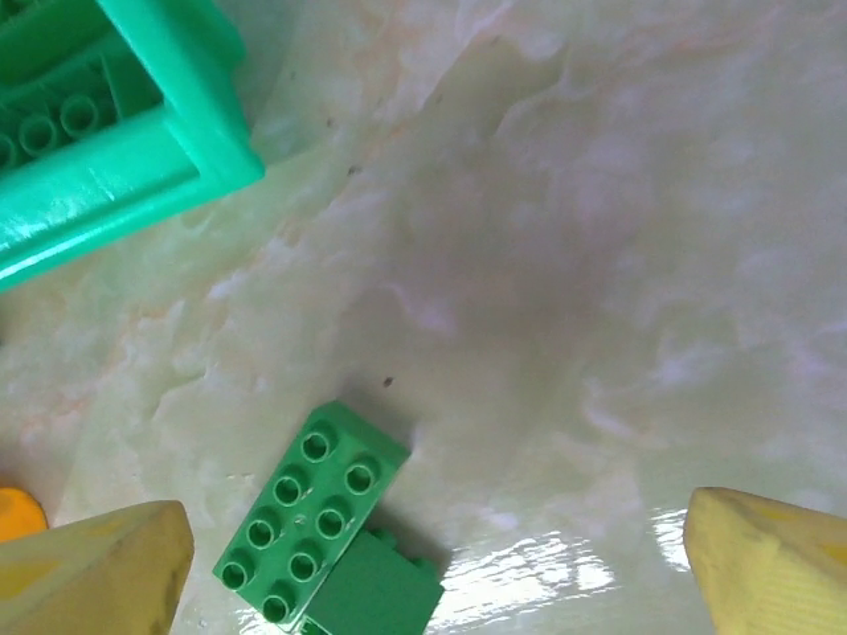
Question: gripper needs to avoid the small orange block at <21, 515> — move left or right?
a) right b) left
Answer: a) right

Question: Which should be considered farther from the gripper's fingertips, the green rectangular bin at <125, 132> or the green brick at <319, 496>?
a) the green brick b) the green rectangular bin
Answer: b) the green rectangular bin

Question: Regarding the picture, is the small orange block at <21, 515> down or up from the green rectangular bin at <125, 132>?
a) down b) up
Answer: a) down

